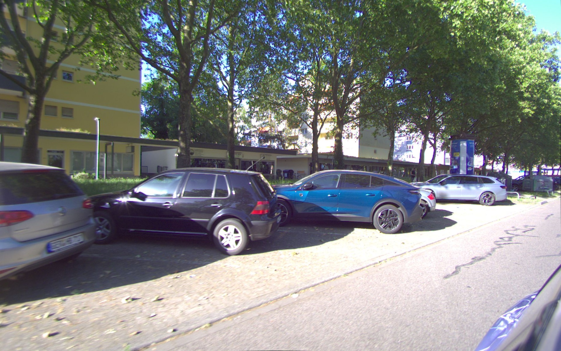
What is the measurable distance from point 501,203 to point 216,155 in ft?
77.1

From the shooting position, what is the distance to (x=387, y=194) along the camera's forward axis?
23.5 ft

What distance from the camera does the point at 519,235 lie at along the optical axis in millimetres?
7281

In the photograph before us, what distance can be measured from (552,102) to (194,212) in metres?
35.8

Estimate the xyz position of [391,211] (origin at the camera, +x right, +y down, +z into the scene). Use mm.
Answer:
(3053, 1006, 7725)

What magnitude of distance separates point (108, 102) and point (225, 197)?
24.8m

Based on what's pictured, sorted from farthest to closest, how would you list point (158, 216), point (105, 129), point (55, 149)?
point (105, 129) → point (55, 149) → point (158, 216)

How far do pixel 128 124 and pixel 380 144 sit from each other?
45.7m

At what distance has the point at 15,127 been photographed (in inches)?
710

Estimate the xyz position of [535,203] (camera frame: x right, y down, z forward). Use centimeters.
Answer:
(1371, 160, 1535)

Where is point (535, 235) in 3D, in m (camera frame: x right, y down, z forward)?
(6.48, 1.52, 7.27)

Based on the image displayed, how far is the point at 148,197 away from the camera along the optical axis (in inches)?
206

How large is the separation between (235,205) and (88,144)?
24.2 m

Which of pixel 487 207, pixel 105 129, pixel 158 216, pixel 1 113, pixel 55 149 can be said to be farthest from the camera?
pixel 105 129

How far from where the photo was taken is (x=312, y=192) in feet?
24.2

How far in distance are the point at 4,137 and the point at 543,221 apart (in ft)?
99.4

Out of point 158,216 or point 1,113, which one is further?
point 1,113

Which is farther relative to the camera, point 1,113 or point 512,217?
point 1,113

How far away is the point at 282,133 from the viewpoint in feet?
196

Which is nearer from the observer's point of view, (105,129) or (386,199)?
(386,199)

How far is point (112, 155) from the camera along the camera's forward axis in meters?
21.6

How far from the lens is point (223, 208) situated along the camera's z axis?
5.00m

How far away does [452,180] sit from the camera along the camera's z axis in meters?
15.8
